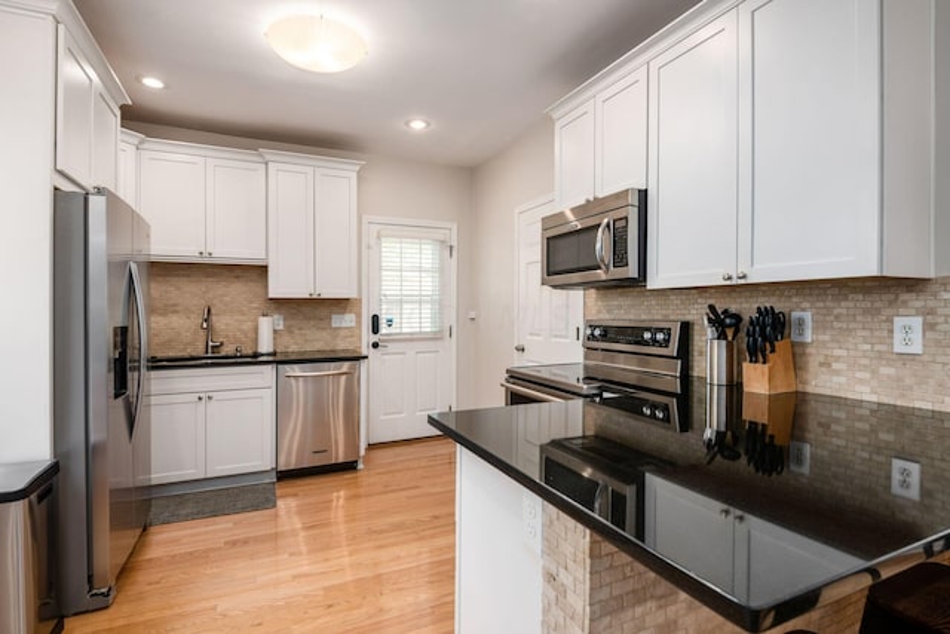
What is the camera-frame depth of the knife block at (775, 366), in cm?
187.9
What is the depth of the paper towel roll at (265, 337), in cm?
393.2
